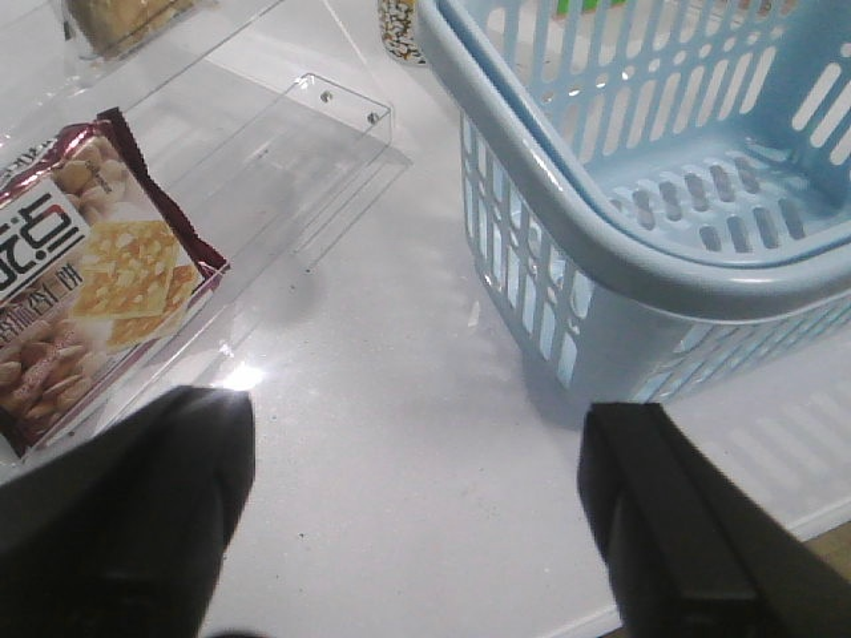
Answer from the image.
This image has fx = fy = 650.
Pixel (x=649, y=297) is 171 mm above the table.
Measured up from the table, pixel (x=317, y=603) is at 0 mm.
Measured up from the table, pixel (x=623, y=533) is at 252 mm.
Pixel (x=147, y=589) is 265 mm above the table.
